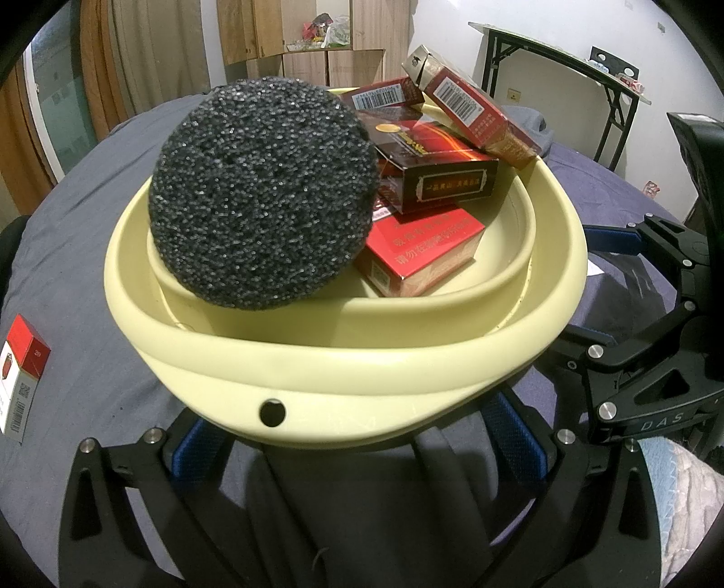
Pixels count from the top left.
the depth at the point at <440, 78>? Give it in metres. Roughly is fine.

It's about 0.11 m away.

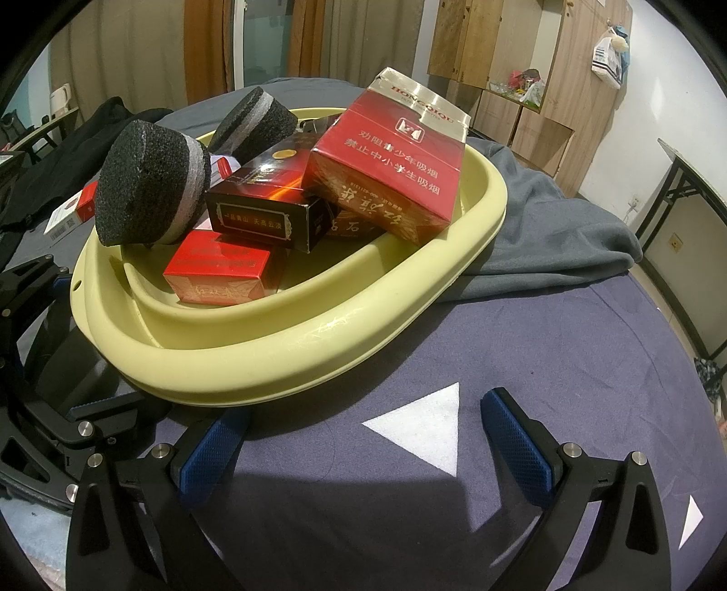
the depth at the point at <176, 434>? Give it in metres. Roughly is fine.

It's about 0.09 m away.

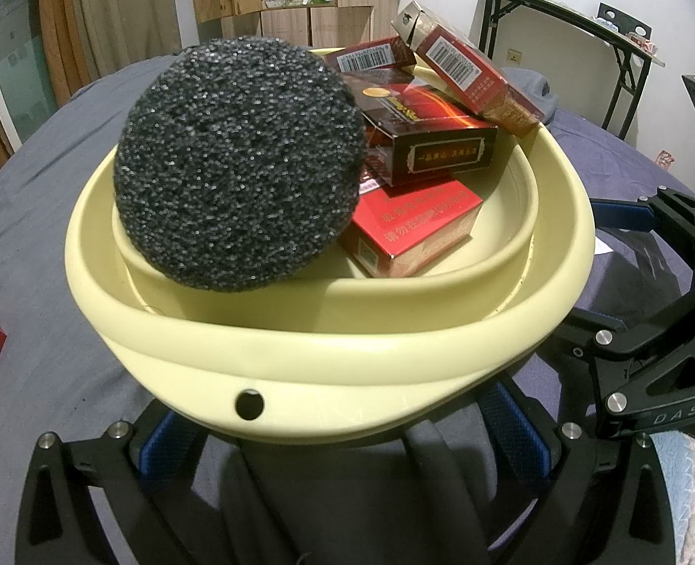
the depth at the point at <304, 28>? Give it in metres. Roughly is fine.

It's about 1.25 m away.

